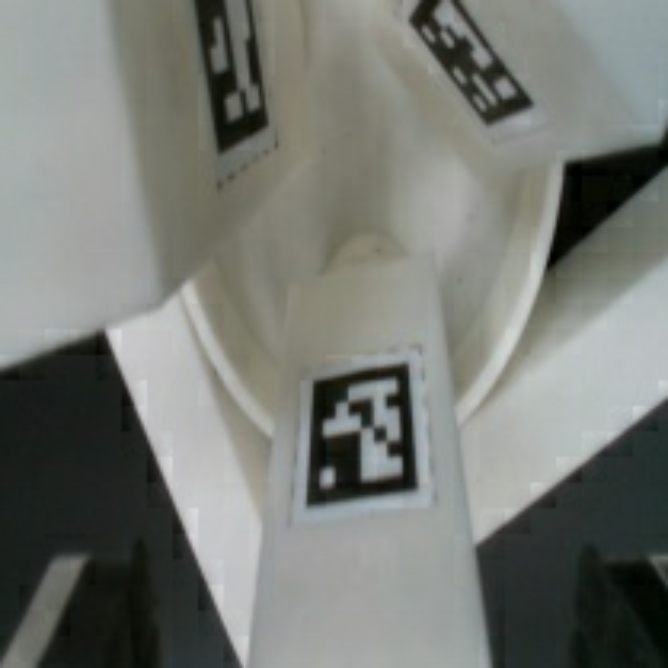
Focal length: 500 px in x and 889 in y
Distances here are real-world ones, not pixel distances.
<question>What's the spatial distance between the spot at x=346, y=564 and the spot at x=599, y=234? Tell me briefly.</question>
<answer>It comes to 11.1 cm.</answer>
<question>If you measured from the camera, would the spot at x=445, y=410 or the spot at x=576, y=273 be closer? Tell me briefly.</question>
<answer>The spot at x=445, y=410 is closer.</answer>
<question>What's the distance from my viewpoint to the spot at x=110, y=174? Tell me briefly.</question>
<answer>It's 6.8 cm away.</answer>
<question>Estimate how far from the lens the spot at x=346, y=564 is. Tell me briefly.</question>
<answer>Approximately 8.3 cm.</answer>
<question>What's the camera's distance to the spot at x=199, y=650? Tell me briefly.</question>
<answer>The depth is 19.1 cm.</answer>
